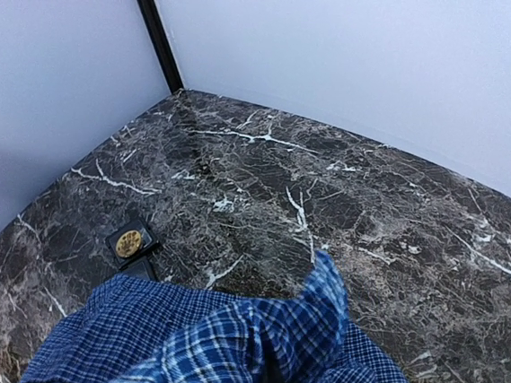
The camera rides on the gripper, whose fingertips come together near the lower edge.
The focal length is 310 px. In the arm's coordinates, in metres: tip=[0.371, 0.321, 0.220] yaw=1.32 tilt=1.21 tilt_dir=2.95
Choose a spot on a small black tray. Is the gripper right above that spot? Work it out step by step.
Small black tray: at (129, 243)
Going straight down, the gripper lands at: (250, 371)
Error right in the picture ~ -0.197 m
Error up in the picture ~ 0.223 m
Picture right, in the arm's axes = (cos(yaw), sin(yaw)) = (cos(1.32), sin(1.32)) = (0.248, 0.969)
Picture up, in the arm's axes = (-sin(yaw), cos(yaw)) = (-0.969, 0.248)
Move = error right * picture right + error up * picture up = -0.197 * (0.248, 0.969) + 0.223 * (-0.969, 0.248) = (-0.265, -0.136) m
Target = tip + move = (0.371, 0.321) + (-0.265, -0.136) = (0.106, 0.185) m
Length of the move = sqrt((-0.265)**2 + (-0.136)**2) = 0.298 m
Lined up (within 0.02 m)? 0.298 >= 0.02, so no
